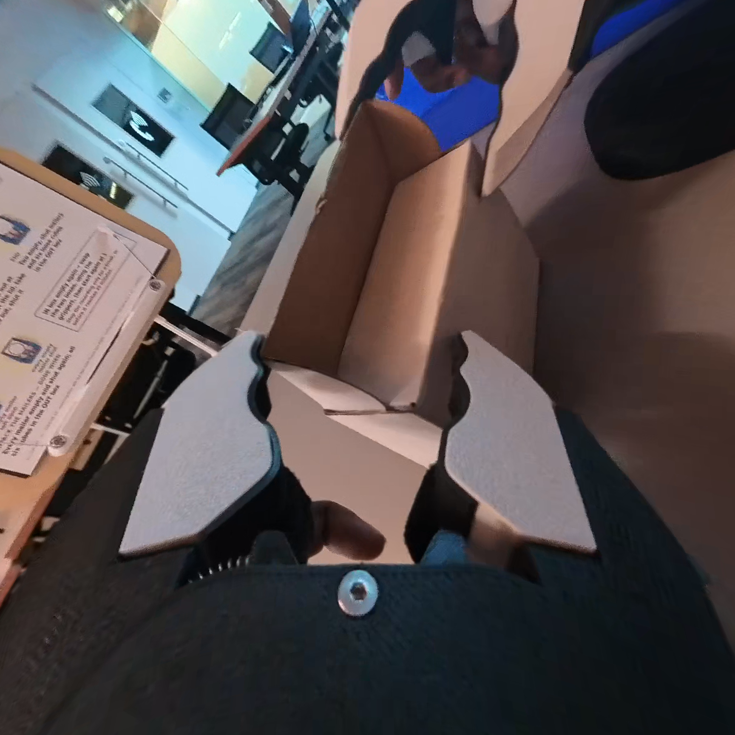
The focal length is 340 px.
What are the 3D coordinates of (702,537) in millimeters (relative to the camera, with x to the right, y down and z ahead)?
(128, 65, 136)

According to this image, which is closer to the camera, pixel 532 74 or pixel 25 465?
pixel 532 74

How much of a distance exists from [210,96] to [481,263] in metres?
6.178

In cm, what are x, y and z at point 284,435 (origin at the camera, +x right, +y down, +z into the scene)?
(-9.0, 7.0, 36.5)

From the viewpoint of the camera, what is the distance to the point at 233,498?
0.219 feet

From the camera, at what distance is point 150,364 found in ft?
5.364

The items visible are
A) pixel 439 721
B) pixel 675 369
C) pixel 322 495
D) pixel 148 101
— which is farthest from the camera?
pixel 148 101

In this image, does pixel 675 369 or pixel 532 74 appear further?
pixel 675 369

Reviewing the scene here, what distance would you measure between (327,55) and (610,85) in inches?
141.71

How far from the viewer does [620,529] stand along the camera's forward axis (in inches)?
2.47

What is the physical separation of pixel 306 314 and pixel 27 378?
38.0cm

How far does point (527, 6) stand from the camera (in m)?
0.139

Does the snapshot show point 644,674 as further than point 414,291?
No

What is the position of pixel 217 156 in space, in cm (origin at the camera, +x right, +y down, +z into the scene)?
(-218.1, -305.5, 479.2)

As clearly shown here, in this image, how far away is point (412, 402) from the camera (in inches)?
4.84

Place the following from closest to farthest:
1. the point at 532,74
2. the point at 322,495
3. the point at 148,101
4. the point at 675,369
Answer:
the point at 532,74, the point at 675,369, the point at 322,495, the point at 148,101

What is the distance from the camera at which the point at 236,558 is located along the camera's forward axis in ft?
0.225

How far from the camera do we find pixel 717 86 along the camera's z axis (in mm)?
190

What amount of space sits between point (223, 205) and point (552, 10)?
18.337 feet

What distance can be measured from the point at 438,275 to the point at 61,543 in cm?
13.7

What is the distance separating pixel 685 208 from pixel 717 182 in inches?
0.71

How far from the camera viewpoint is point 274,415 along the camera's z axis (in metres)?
0.398

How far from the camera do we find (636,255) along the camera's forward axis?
200 millimetres
